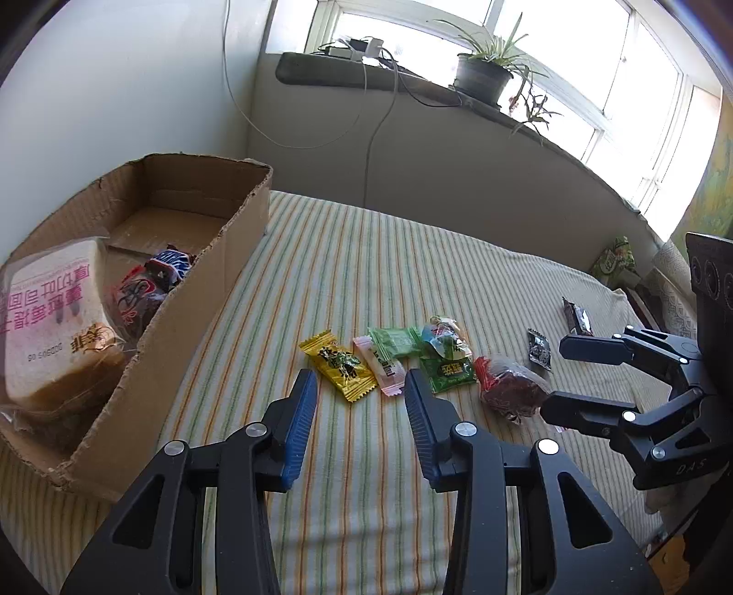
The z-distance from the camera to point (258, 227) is 20.7 centimetres.
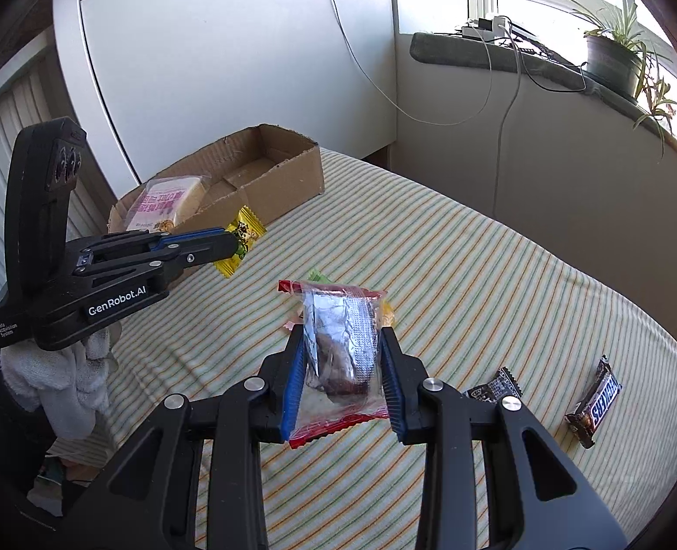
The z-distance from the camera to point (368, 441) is 14.4 centimetres.
